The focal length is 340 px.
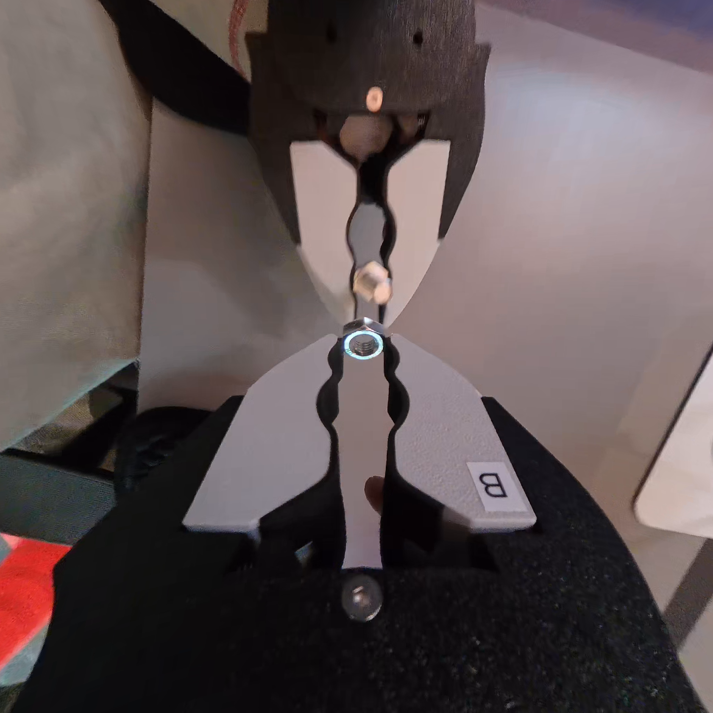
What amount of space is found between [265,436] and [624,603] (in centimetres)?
7.3

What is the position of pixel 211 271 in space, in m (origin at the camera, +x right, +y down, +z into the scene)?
(-0.110, -0.064, 0.264)

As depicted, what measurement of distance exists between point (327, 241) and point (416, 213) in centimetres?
4.2

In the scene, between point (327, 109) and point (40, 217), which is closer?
point (327, 109)

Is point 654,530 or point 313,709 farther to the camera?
point 654,530

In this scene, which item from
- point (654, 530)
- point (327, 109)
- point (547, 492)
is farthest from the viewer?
point (654, 530)

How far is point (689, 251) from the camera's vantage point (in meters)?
0.26

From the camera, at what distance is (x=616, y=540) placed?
60 mm

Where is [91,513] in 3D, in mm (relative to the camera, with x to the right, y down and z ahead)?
(-272, 161, 357)

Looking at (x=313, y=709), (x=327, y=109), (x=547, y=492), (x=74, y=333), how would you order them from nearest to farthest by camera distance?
(x=313, y=709) < (x=547, y=492) < (x=327, y=109) < (x=74, y=333)

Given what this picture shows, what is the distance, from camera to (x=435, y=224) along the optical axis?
0.520 ft

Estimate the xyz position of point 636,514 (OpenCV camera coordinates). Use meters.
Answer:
(0.275, 0.156, 0.325)

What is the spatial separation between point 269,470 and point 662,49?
35.6cm

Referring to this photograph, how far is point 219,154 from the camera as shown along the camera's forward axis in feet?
0.80

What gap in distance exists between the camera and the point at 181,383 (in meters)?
0.29

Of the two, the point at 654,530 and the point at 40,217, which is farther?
the point at 654,530

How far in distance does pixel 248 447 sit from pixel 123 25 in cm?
27.8

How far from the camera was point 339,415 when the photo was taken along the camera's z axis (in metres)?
0.30

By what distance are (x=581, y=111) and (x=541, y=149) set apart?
3.4 centimetres

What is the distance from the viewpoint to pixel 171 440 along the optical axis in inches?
10.97

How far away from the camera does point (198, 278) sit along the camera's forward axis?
10.44 inches

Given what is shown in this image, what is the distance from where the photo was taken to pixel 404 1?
115 millimetres

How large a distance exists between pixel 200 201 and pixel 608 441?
0.40 metres
